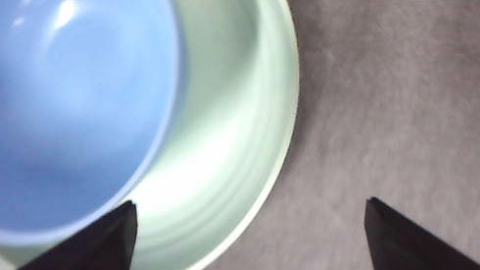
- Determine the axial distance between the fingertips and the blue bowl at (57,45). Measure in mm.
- That'd be 135 millimeters.
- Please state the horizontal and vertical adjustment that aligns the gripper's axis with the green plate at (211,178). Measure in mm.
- Move the gripper 21 millimeters left and 41 millimeters down.
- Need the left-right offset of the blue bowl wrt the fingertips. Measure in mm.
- Roughly 106 millimeters left for the blue bowl.
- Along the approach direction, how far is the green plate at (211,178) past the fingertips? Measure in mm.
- The green plate: 90 millimeters.
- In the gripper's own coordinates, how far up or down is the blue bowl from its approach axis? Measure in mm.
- Shift 16 millimeters up to line up.
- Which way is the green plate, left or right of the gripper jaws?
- Left!
